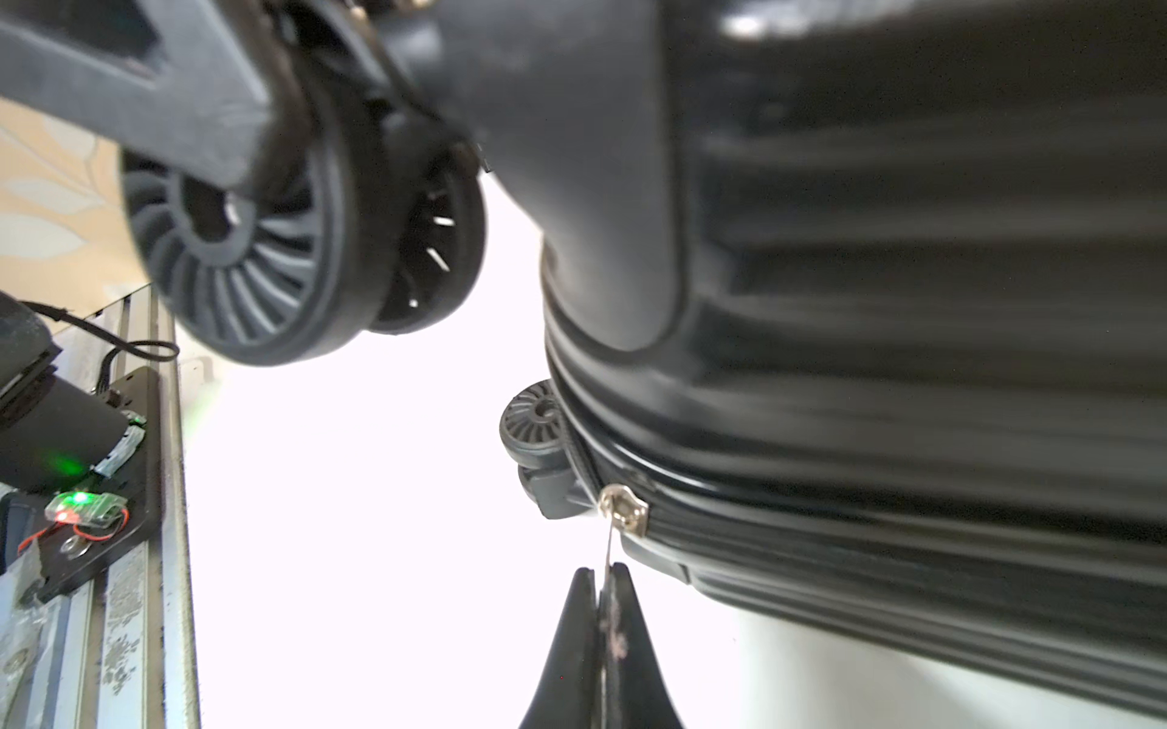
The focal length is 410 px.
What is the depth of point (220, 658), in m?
0.208
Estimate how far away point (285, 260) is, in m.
0.075
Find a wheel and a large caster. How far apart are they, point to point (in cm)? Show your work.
Wheel: at (273, 277), depth ≈ 7.8 cm
Large caster: at (529, 426), depth ≈ 18.4 cm
Gap across the image ≈ 5.5 cm
Depth gap = 18.4 − 7.8 = 10.6 cm
Straight-line distance = √(gap across the image² + depth gap²) = √(5.5² + 10.6²) = 11.9 cm
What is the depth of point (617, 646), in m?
0.070
